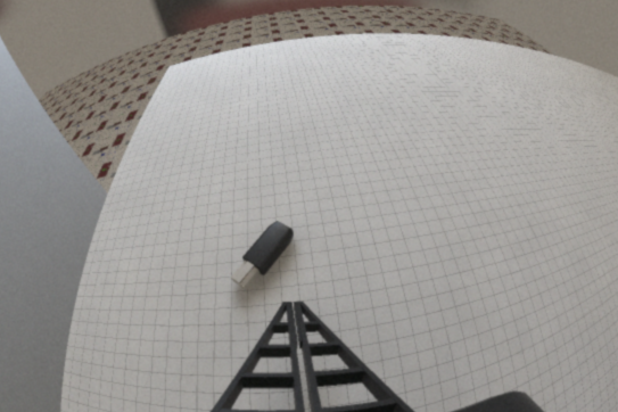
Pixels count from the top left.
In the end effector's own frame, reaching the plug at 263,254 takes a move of 17 mm left, 18 mm up and 36 mm forward.
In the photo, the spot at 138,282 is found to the left of the gripper.
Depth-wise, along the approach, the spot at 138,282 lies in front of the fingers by 46 mm.
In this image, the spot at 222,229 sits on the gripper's left.
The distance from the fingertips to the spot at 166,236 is 122 mm.
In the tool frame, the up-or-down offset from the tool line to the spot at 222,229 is 27 mm up.
